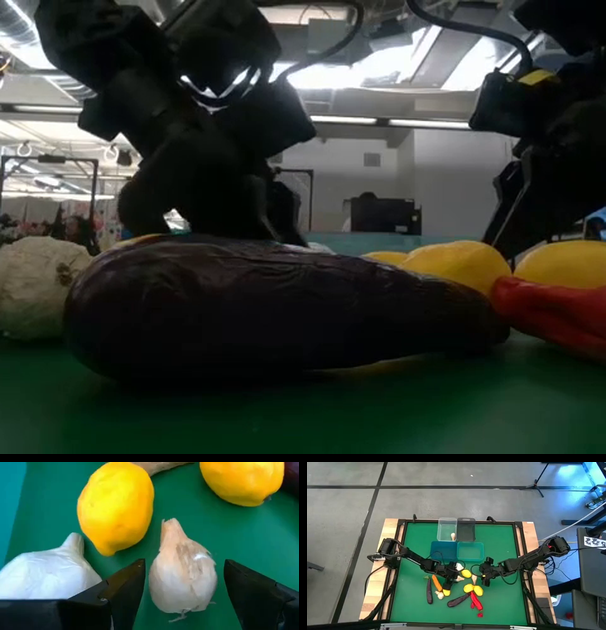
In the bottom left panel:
Judging by the image, how wide do you think the garlic bulb seen at 182,569 is, in millimetres? No need to be exact. Around 37 mm
What's the span of the garlic bulb seen at 182,569 along its longest direction, in millimetres? No need to be exact. Around 58 mm
What's the distance to the lemon seen at 114,504 from the camera position, in millimetres? No need to be exact. Around 95 mm
